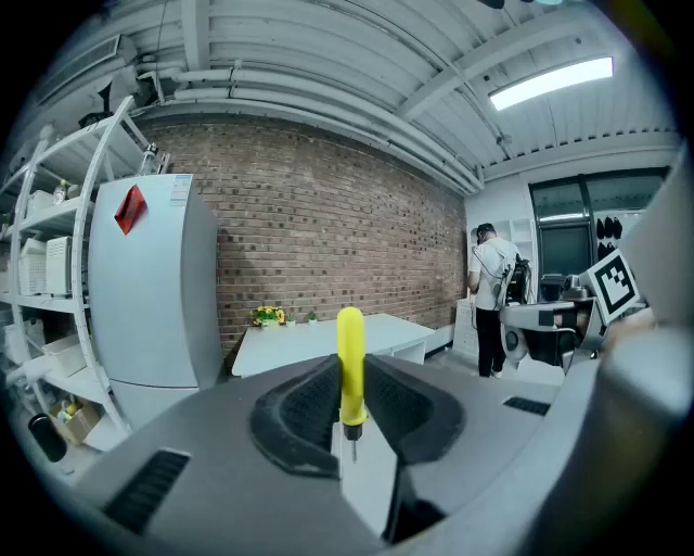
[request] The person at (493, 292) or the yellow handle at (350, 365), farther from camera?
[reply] the person
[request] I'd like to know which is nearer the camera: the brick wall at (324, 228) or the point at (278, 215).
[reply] the point at (278, 215)
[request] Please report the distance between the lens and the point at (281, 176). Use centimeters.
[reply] 110.9 cm
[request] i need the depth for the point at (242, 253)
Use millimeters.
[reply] 1016 mm
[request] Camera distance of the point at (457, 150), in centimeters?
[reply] 170.6 cm
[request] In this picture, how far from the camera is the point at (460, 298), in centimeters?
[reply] 232.0 cm
